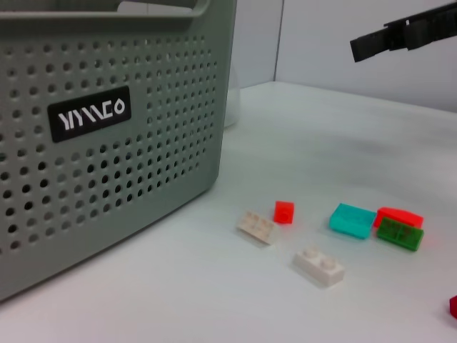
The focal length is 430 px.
What displacement of the pale block seen at 262,229, in camera-frame left/right, up/down and forward/back, would make it coincide with the red block seen at 284,209? In inches, please.
Right: 0.8 in / up: 0.5 in / forward: 1.1 in
Would the gripper, opening to 2 in, be too small for the pale block seen at 262,229? (yes/no)
No
